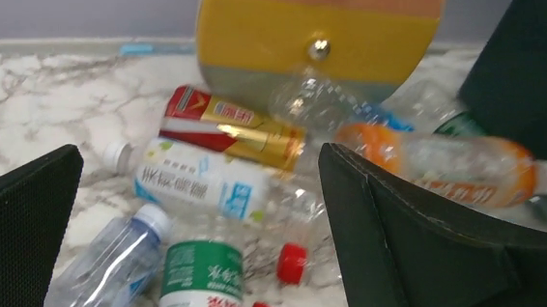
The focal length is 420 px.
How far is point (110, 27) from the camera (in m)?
0.574
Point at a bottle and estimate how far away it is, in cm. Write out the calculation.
Pixel: (94, 291)
Opposite edges: (82, 254), (137, 294)
Apparent size = sqrt((137 - 82)^2 + (294 - 254)^2) = 68 px
True size: about 5.2 cm
Depth = focal length * true size / apparent size = 420 * 5.2 / 68 = 32.1 cm
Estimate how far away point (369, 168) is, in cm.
11.5
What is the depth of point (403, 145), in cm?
34.6
